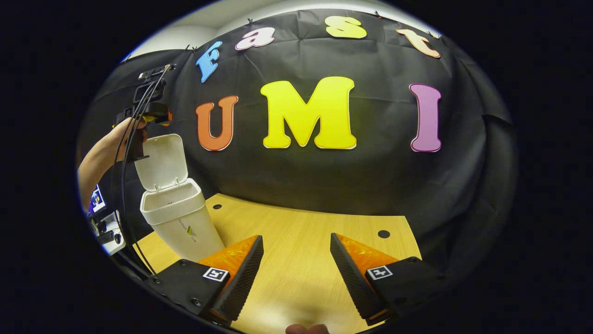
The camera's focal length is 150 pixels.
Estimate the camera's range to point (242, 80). It's 19.6 in away.
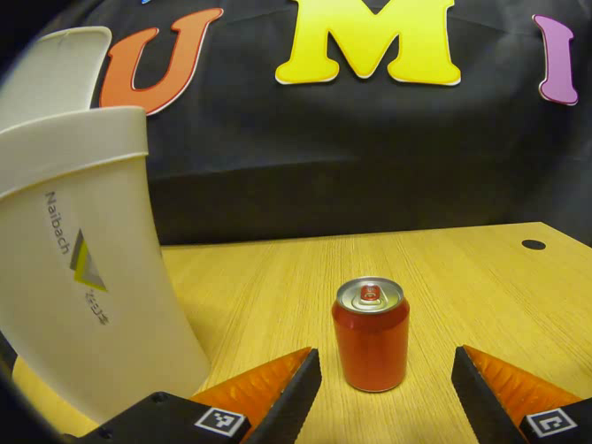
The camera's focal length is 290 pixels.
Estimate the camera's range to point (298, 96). It's 18.3 in away.
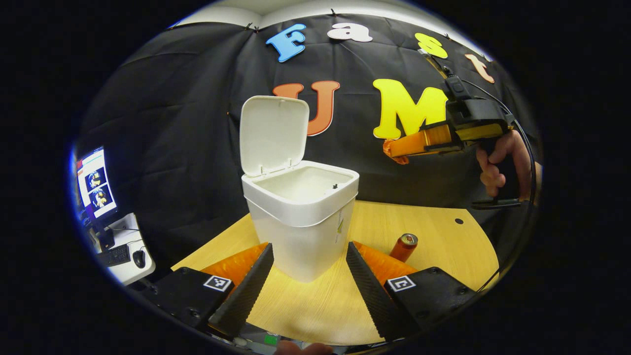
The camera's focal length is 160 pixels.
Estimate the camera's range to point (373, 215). It's 24.5 in away.
